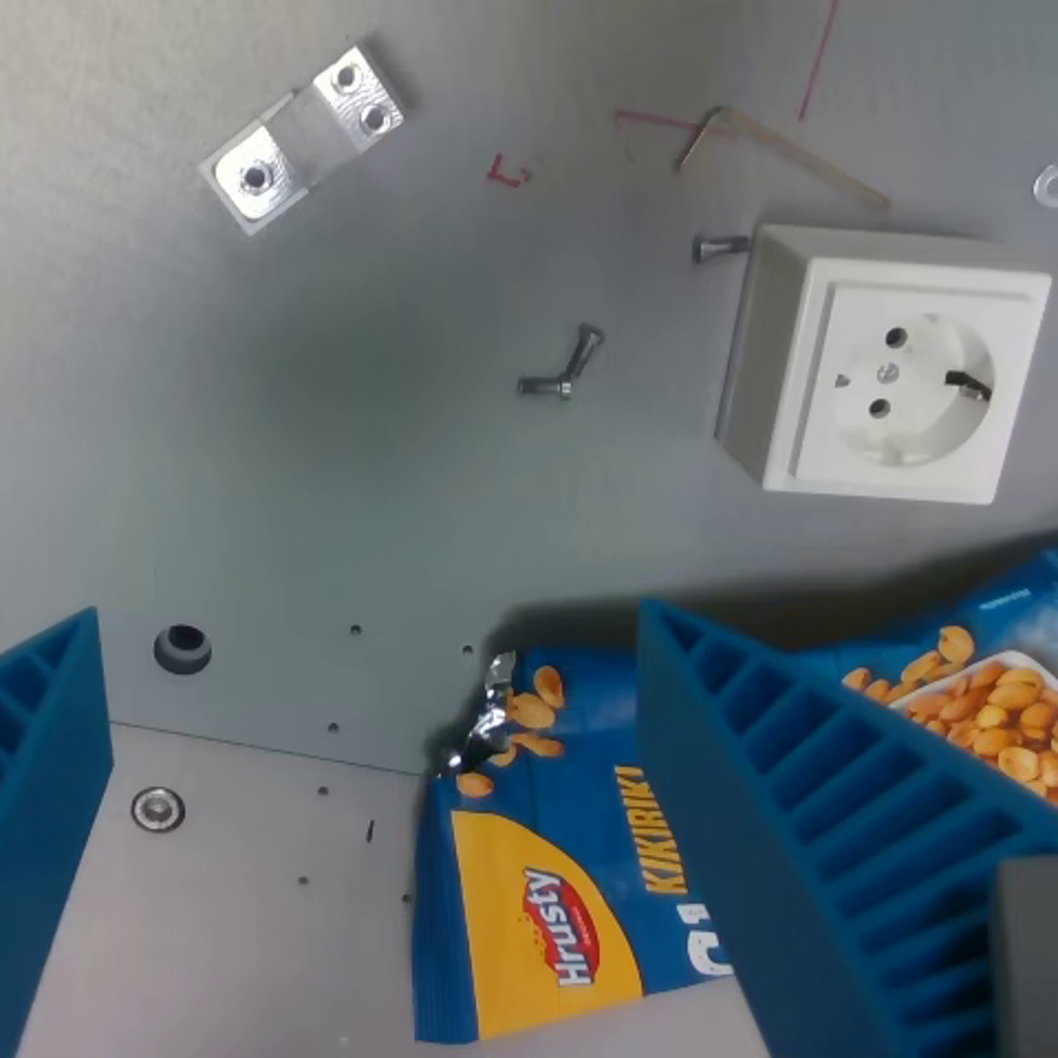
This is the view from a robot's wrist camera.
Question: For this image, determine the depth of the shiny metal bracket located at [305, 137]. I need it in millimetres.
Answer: Roughly 345 mm

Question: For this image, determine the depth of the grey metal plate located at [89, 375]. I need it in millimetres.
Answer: Roughly 391 mm

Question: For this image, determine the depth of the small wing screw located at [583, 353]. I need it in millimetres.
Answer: Roughly 386 mm

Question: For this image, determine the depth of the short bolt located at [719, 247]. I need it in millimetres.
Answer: Roughly 376 mm

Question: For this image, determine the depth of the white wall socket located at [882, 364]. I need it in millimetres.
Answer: Roughly 355 mm

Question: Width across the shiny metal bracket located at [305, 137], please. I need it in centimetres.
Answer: Roughly 2.1 cm

